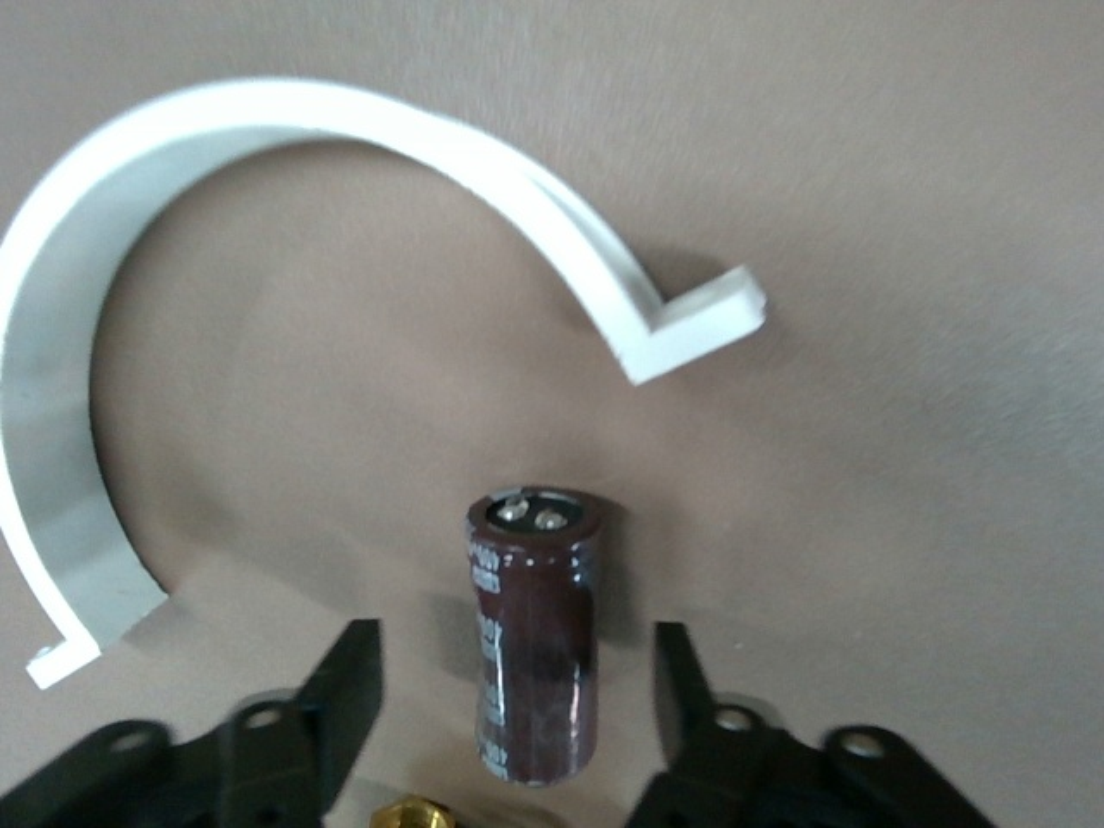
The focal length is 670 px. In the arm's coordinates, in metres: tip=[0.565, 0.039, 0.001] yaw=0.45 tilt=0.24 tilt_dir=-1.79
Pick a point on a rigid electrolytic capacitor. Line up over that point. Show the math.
Rigid electrolytic capacitor: at (535, 635)
Spot straight below the gripper: (515, 674)
Offset right in the picture ≈ 0.009 m
Offset up in the picture ≈ 0.023 m
Picture right, in the arm's axes = (cos(yaw), sin(yaw)) = (cos(0.45), sin(0.45)) = (0.900, 0.435)
Picture up, in the arm's axes = (-sin(yaw), cos(yaw)) = (-0.435, 0.900)
Move = offset right · picture right + offset up · picture up = 0.009 · (0.900, 0.435) + 0.023 · (-0.435, 0.900) = (-0.002, 0.025) m
Goal = tip + move = (0.565, 0.039) + (-0.002, 0.025) = (0.563, 0.064) m
Length of the move = √((-0.002)² + 0.025²) = 0.025 m
Lined up before moving (within 0.02 m)? 0.025 ≥ 0.02, so no
